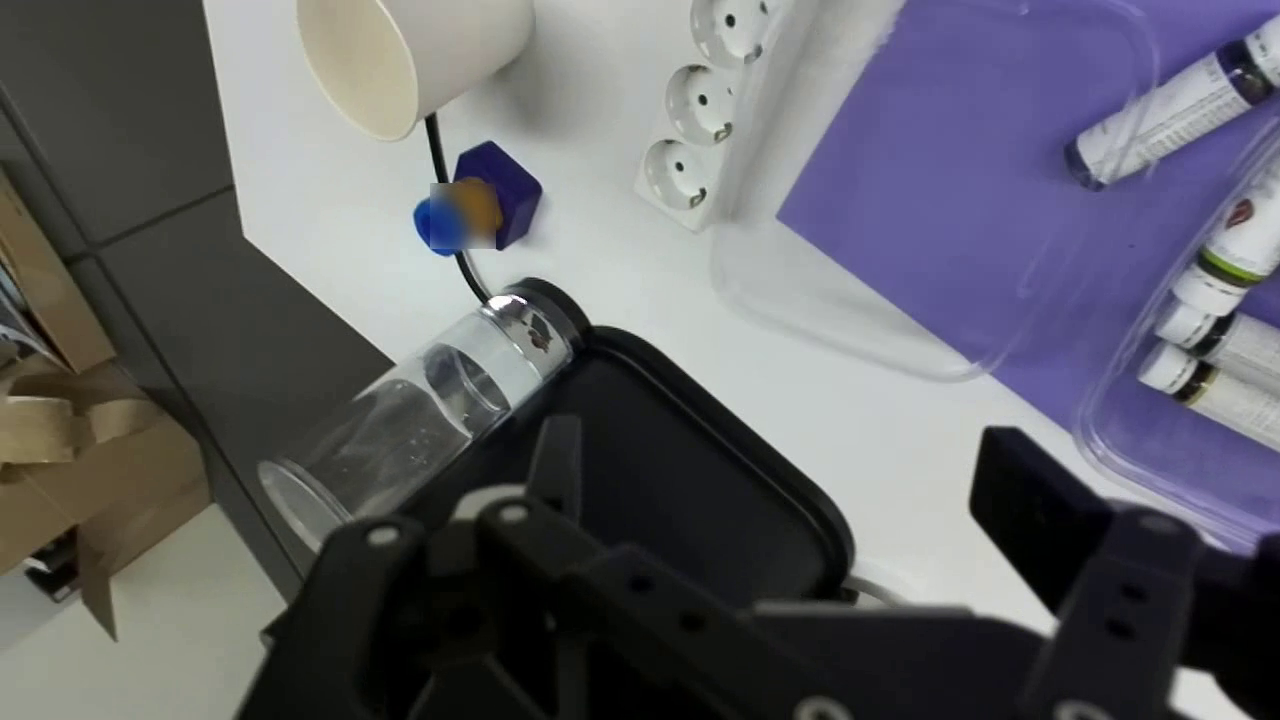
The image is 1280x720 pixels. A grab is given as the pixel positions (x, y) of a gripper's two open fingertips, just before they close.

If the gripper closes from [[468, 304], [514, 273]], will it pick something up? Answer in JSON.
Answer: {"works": false, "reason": "misses"}

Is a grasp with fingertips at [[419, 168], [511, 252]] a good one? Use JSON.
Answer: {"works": true}

